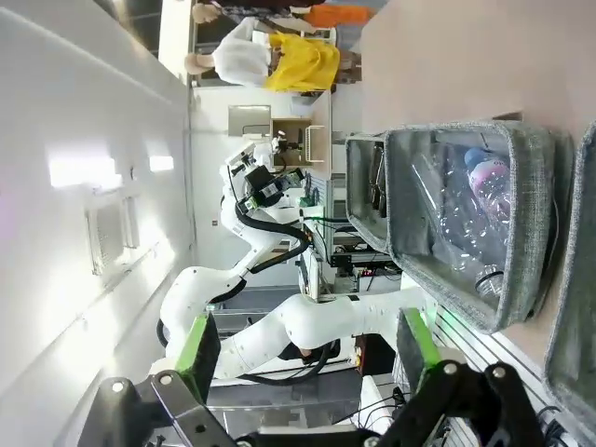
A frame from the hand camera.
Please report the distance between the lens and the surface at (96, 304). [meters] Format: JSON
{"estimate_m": 2.34}
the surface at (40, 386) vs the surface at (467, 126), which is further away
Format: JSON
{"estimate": "surface at (40, 386)"}
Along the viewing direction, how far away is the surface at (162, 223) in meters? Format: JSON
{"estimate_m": 4.20}
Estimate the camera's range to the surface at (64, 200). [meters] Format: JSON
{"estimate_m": 2.02}
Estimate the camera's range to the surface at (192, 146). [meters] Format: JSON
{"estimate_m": 5.85}
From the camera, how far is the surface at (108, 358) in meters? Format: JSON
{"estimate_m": 2.39}
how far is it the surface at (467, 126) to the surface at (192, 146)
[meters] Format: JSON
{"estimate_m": 6.11}
